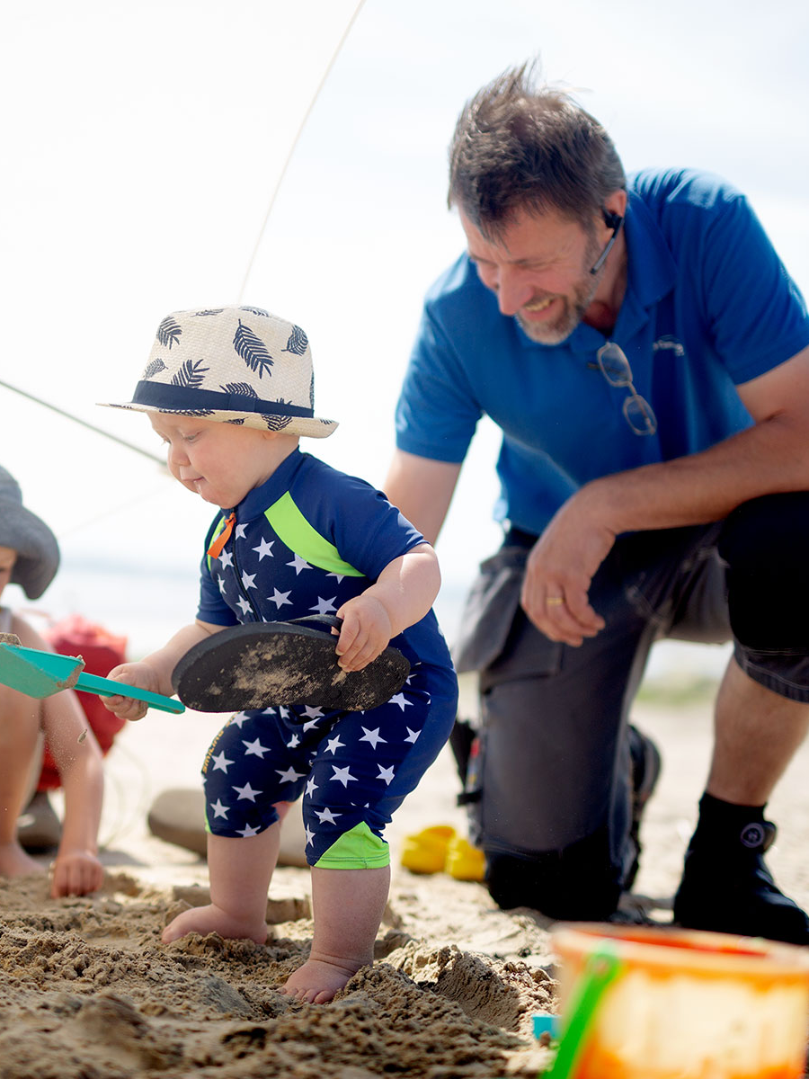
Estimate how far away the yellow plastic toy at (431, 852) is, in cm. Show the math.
Edges: (401, 849), (449, 849)
Actual size ≈ 13.9 cm
Apparent size = 449 − 401 = 48 px
Focal length ≈ 1100 px
Distance from the camera = focal length × actual size ÷ apparent size = 1100 × 13.9 ÷ 48 = 318.5 cm
